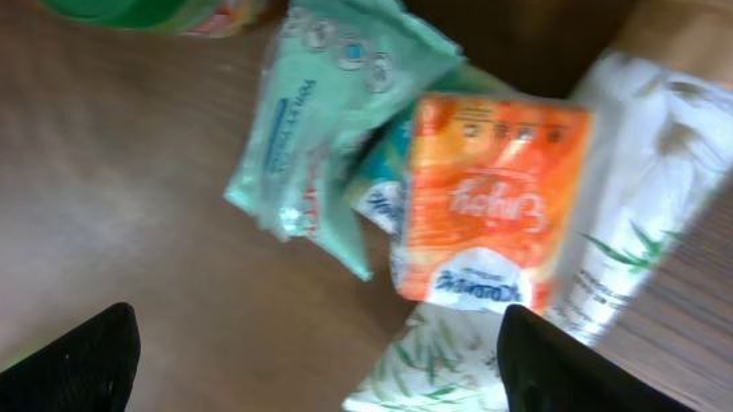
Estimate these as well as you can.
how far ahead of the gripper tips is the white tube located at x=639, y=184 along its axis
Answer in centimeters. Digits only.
4.8
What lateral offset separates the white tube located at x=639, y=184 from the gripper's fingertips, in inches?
right: 3.9
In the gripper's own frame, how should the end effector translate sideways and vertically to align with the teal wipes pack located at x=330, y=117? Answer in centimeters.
right: 0.6; up: 2.1
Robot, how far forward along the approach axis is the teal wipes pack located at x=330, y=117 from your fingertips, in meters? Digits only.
0.083
